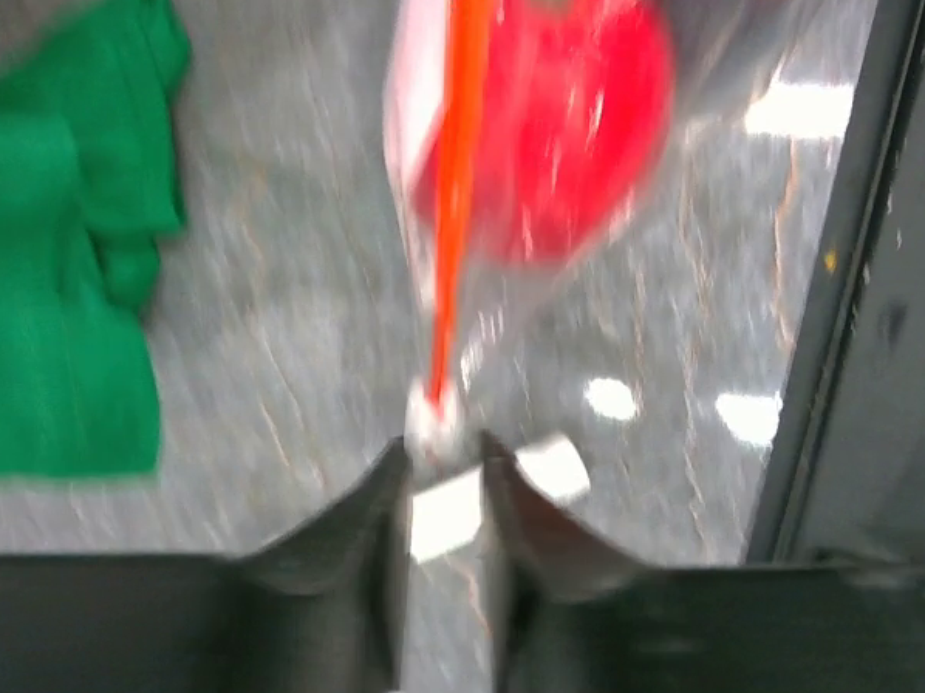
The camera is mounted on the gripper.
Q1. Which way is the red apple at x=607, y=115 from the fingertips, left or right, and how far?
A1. 0.038 m to the right

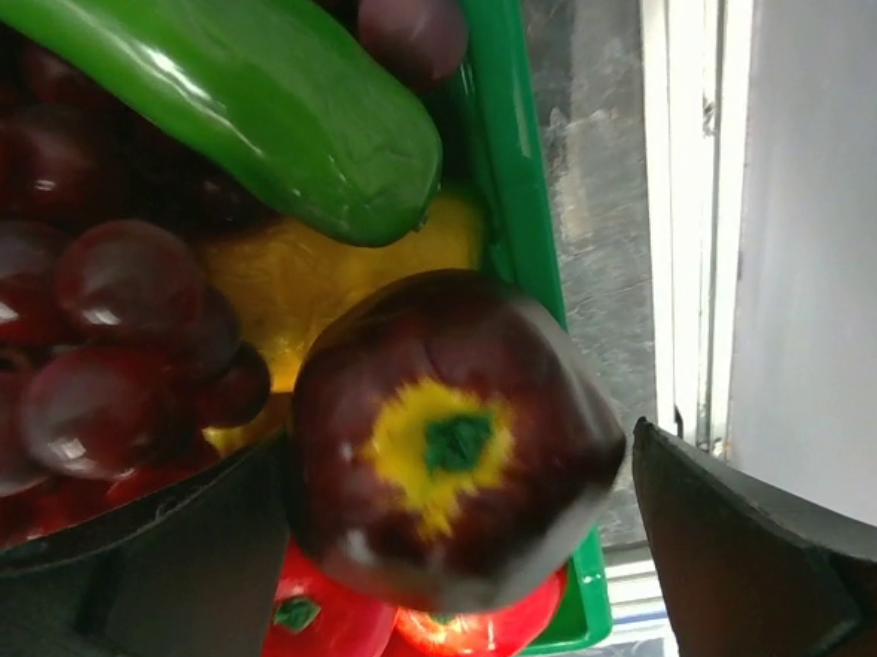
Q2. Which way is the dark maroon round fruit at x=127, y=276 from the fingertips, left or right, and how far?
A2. 0.051 m to the left

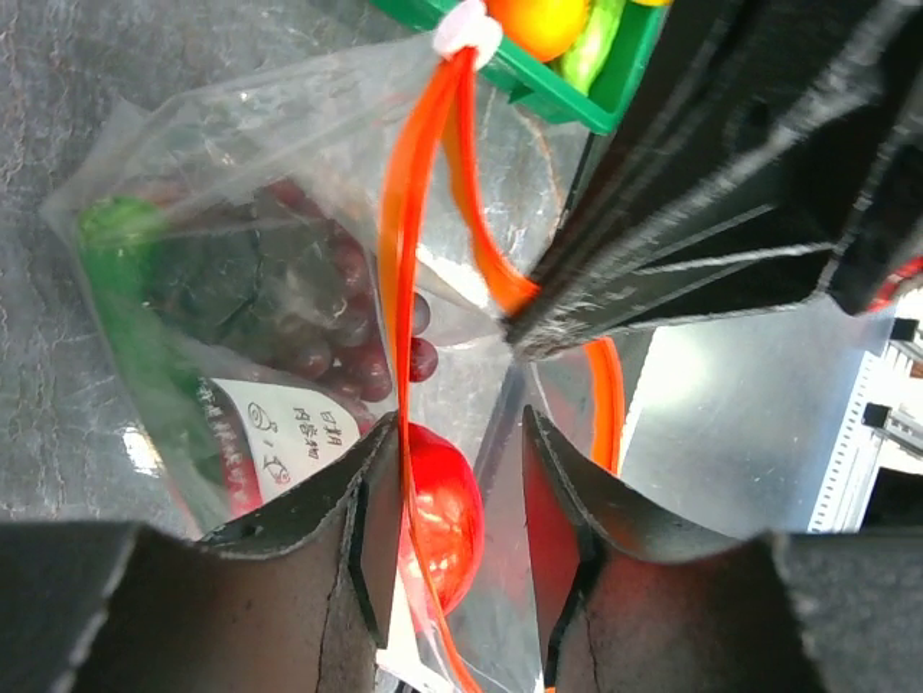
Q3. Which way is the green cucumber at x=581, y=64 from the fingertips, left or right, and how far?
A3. 0.076 m to the right

